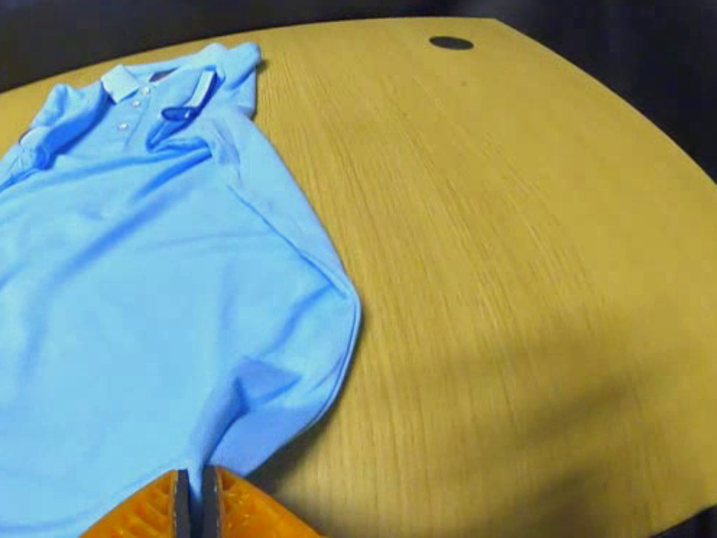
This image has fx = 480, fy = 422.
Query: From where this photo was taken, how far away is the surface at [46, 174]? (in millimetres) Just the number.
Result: 305
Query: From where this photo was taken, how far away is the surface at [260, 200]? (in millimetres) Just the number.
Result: 285
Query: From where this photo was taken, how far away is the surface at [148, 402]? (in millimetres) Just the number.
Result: 188
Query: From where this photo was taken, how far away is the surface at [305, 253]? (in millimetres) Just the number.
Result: 253
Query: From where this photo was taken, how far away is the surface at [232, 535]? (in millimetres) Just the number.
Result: 98
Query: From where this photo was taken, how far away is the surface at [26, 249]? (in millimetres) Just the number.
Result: 251
